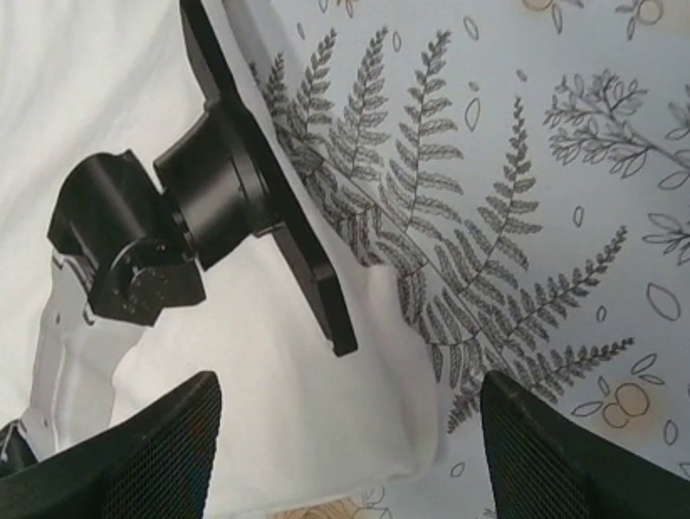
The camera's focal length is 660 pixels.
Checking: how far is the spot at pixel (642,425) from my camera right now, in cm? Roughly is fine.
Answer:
Depth: 17 cm.
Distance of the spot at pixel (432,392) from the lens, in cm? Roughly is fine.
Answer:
I'd say 20 cm.
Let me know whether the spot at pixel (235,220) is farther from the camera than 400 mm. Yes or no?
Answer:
No
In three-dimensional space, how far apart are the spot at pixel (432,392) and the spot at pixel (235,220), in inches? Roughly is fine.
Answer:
~3 in
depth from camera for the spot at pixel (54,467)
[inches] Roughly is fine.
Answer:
Maybe 4 in.
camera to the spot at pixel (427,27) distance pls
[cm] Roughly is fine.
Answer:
It's about 19 cm away.
